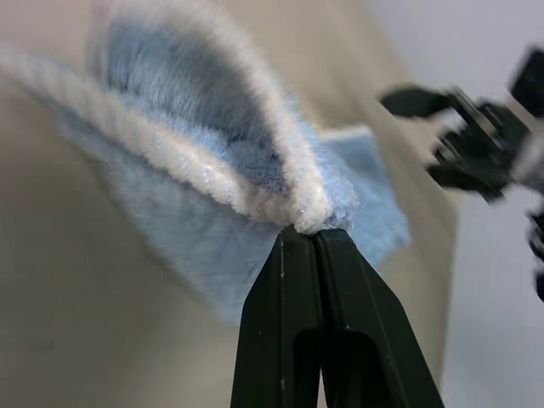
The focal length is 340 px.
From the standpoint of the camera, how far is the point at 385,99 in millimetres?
267

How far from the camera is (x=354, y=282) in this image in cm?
6.7

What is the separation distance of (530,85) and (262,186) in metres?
0.237

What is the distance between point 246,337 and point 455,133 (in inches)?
10.71

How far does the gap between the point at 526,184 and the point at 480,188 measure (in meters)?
0.029

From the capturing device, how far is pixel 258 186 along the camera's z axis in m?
0.101

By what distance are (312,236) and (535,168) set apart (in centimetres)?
24.1

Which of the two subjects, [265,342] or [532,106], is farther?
[532,106]

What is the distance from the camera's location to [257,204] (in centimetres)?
9.7

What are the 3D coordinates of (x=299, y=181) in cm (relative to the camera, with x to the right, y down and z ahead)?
(0.7, -0.6, 8.9)

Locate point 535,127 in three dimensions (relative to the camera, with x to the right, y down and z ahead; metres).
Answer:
(0.193, -0.057, 0.242)

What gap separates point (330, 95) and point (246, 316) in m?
0.318

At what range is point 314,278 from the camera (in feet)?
0.226

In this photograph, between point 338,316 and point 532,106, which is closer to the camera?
point 338,316

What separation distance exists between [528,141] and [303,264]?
0.252 m

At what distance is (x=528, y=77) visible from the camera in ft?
0.758

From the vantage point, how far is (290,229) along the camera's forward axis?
0.272 feet

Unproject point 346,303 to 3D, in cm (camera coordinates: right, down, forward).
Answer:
(1.4, 1.8, 6.3)

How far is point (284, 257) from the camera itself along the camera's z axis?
0.072 metres

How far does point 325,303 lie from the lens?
0.066 meters
